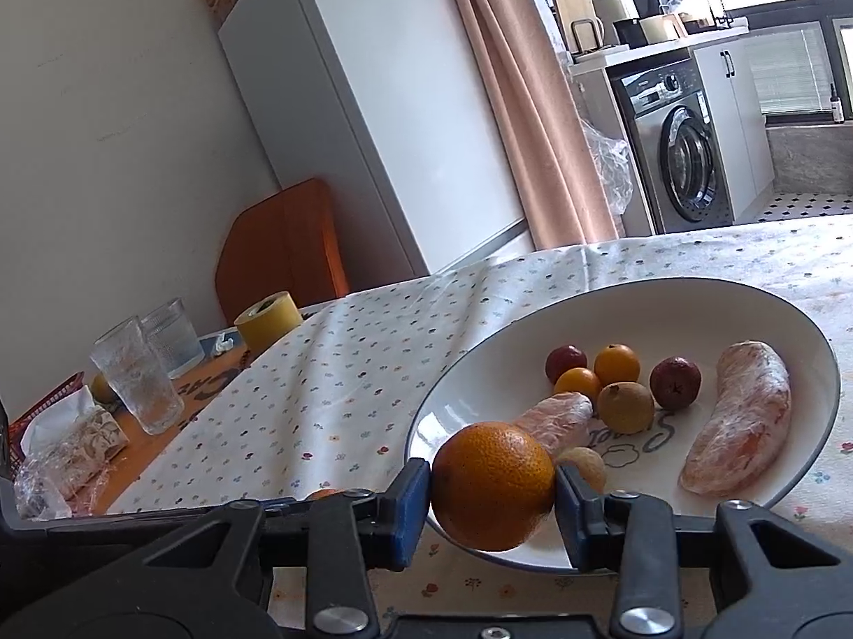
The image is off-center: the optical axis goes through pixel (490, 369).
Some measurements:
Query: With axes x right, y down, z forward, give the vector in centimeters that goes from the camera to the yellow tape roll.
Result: -26.7, -3.2, 58.5
